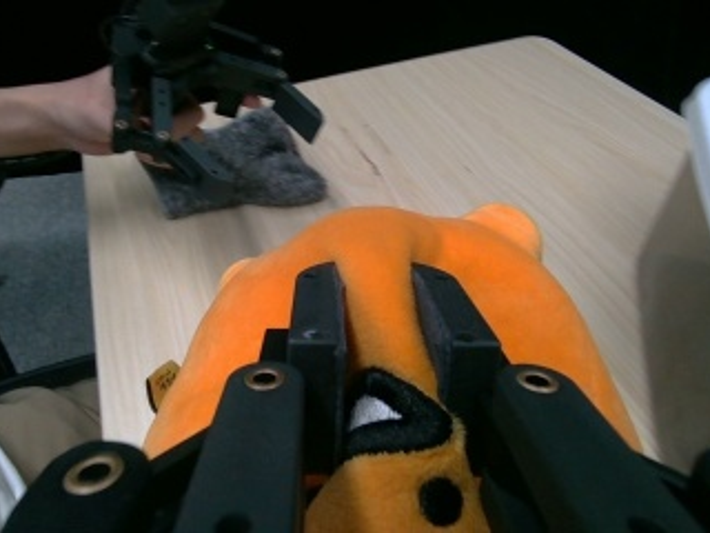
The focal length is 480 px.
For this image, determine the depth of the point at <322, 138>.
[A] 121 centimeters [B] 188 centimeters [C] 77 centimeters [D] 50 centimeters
[D]
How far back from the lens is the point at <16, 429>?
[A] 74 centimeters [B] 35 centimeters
[B]
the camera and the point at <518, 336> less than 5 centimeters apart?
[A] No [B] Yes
[A]
